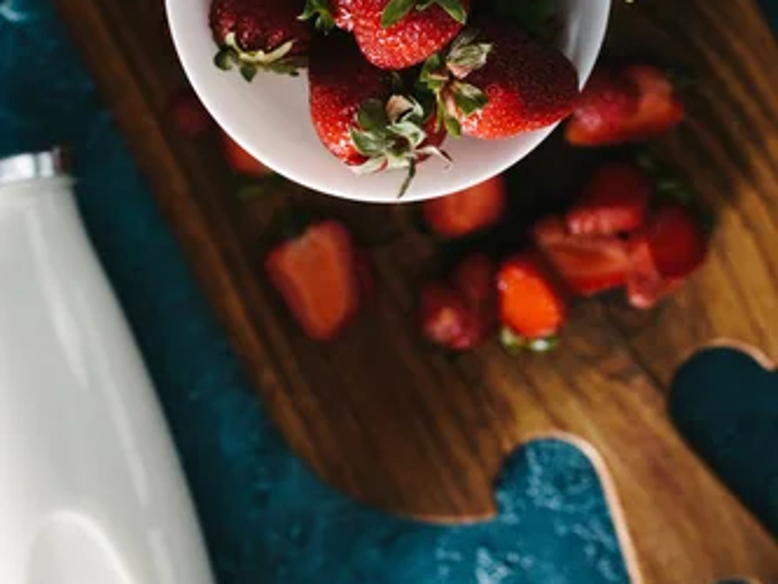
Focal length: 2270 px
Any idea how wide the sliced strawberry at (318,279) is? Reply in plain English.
In reality, the sliced strawberry at (318,279) is 2.8 centimeters wide.

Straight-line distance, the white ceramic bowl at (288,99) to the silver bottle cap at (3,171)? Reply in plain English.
Measured in 3D, the distance from the white ceramic bowl at (288,99) to the silver bottle cap at (3,171) is 10.4 centimeters.

